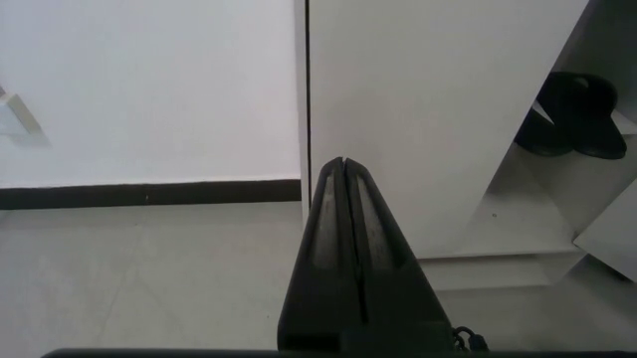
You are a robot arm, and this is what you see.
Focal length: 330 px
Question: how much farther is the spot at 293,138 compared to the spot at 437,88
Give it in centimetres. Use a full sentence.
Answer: The additional distance from the camera to the spot at 293,138, beyond the spot at 437,88, is 36.0 cm.

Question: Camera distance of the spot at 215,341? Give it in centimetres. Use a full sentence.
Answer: The camera is separated from the spot at 215,341 by 57.5 cm.

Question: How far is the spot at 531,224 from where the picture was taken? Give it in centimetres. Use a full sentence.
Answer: The spot at 531,224 is at a depth of 58.6 cm.

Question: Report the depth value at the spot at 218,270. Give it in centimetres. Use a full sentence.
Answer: The distance between the lens and the spot at 218,270 is 66.7 cm.

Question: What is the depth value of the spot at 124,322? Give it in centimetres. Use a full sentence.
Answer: The distance from the camera to the spot at 124,322 is 59.8 cm.

